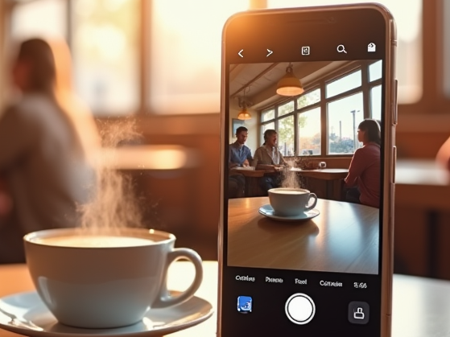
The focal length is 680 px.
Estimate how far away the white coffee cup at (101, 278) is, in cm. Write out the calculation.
Edge pixels: (30, 276), (202, 276)
True size ≈ 14.6 cm
Apparent size = 202 − 30 = 172 px
Depth = focal length × true size / apparent size = 680 × 14.6 / 172 = 57.7 cm
